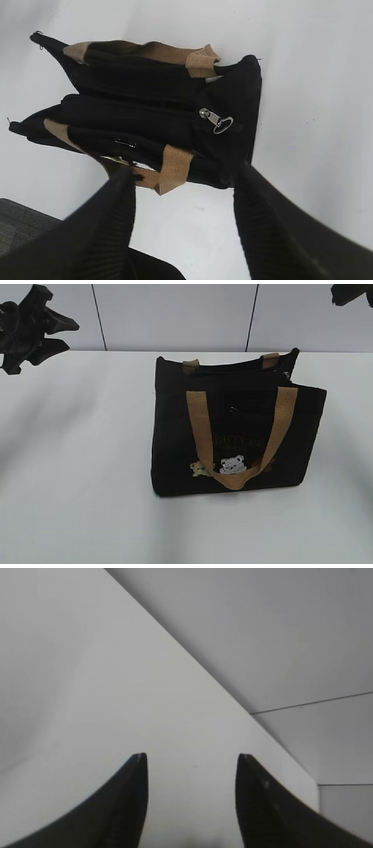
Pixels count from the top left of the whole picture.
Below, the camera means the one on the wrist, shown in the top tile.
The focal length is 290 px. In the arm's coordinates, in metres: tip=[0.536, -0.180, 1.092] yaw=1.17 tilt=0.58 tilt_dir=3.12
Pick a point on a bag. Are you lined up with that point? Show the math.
Bag: pixel (151, 125)
Where the gripper would land: (231, 169)
Offset right in the picture ≈ -0.058 m
Offset up in the picture ≈ 0.045 m
Picture right, in the arm's axes = (cos(yaw), sin(yaw)) = (cos(1.17), sin(1.17)) = (0.390, 0.921)
Picture up, in the arm's axes = (-sin(yaw), cos(yaw)) = (-0.921, 0.390)
Move = offset right × picture right + offset up × picture up = -0.058 × (0.390, 0.921) + 0.045 × (-0.921, 0.390) = (-0.064, -0.036) m
Target = tip + move = (0.536, -0.180) + (-0.064, -0.036) = (0.472, -0.216) m
Distance to move = √((-0.064)² + (-0.036)²) = 0.073 m
Lined up (within 0.02 m)? 0.073 ≥ 0.02, so no
